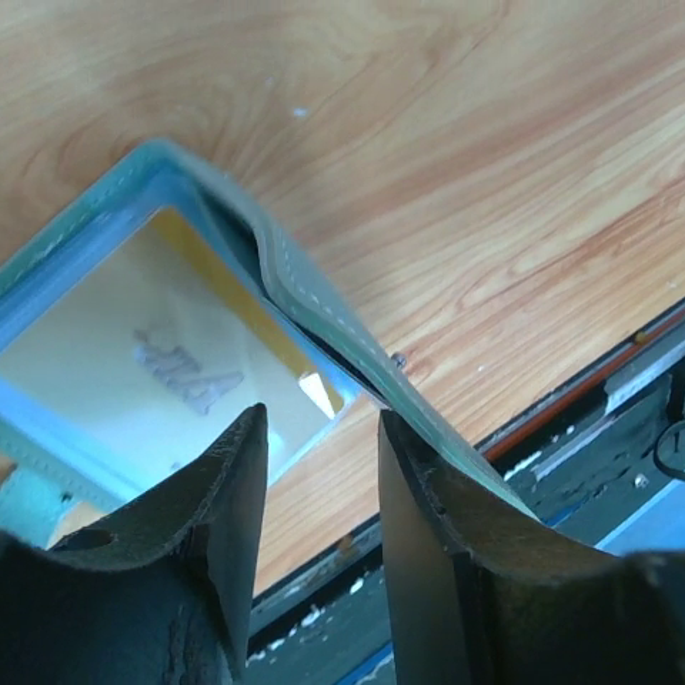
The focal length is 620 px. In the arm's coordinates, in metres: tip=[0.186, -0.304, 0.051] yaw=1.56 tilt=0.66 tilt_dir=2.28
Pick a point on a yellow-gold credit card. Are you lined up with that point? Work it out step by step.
Yellow-gold credit card: at (140, 357)
Where the gripper would land, going straight down: (266, 365)
Offset right in the picture ≈ -0.034 m
Offset up in the picture ≈ 0.010 m
Picture right, in the arm's axes = (cos(yaw), sin(yaw)) = (cos(1.56), sin(1.56)) = (0.011, 1.000)
Picture up, in the arm's axes = (-sin(yaw), cos(yaw)) = (-1.000, 0.011)
Move = offset right × picture right + offset up × picture up = -0.034 × (0.011, 1.000) + 0.010 × (-1.000, 0.011) = (-0.010, -0.034) m
Target = tip + move = (0.186, -0.304) + (-0.010, -0.034) = (0.176, -0.338) m
Distance to move = √((-0.010)² + (-0.034)²) = 0.035 m
Lined up (within 0.02 m)? 0.035 ≥ 0.02, so no
